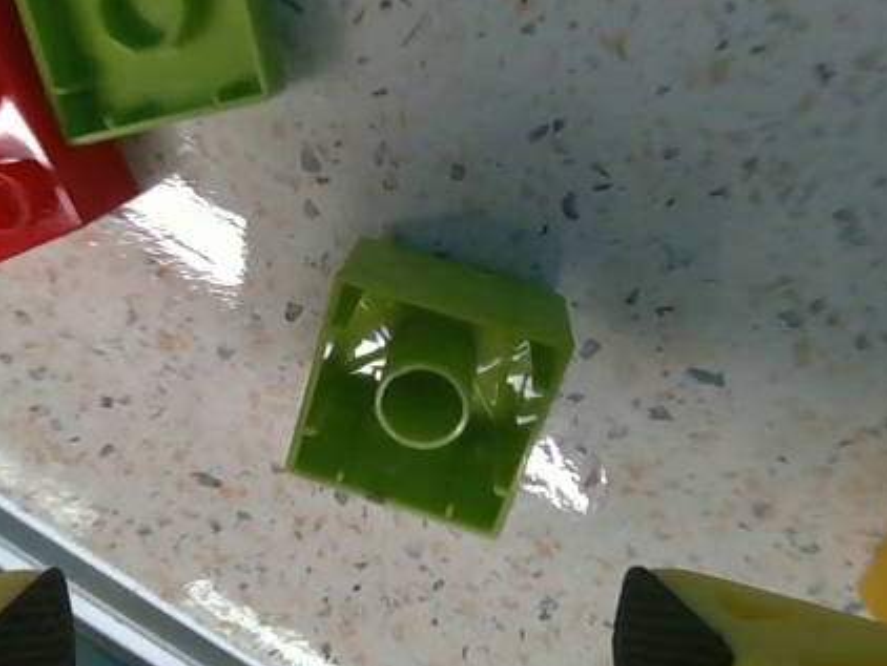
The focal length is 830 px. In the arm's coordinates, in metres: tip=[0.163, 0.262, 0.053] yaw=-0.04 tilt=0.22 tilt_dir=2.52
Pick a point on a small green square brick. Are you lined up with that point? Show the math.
Small green square brick: pixel (442, 358)
Going straight down, the gripper lands at: (374, 492)
Error right in the image ≈ 0.008 m
Error up in the image ≈ 0.020 m
Image right, in the arm's axes = (cos(yaw), sin(yaw)) = (cos(-0.04), sin(-0.04)) = (0.999, -0.040)
Image up, in the arm's axes = (-sin(yaw), cos(yaw)) = (0.040, 0.999)
Move = error right × image right + error up × image up = 0.008 × (0.999, -0.040) + 0.020 × (0.040, 0.999) = (0.009, 0.020) m
New position = tip + move = (0.163, 0.262) + (0.009, 0.020) = (0.172, 0.282) m
Distance to move = √(0.009² + 0.020²) = 0.022 m
Lined up (within 0.02 m)? 0.022 ≥ 0.02, so no
